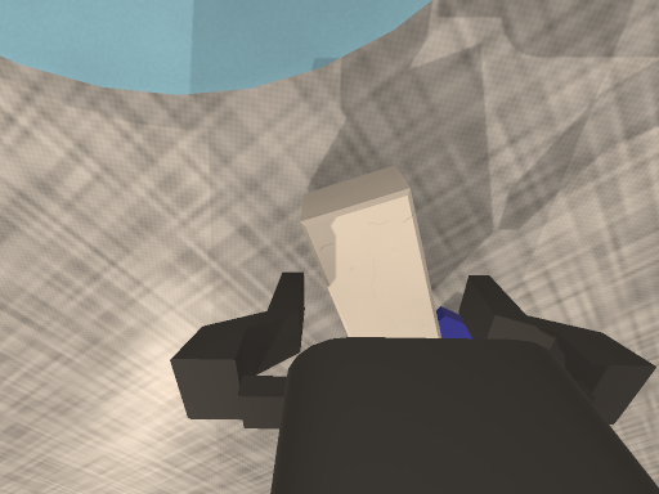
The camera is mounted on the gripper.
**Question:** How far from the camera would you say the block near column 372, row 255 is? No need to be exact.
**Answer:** ~0.11 m.

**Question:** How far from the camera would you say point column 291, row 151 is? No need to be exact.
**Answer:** ~0.11 m.

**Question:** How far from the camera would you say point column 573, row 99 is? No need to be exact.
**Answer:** ~0.11 m.

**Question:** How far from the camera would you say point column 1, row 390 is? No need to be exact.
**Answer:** ~0.18 m.

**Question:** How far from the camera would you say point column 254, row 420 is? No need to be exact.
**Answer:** ~0.08 m.

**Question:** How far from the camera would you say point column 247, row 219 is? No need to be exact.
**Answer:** ~0.13 m.

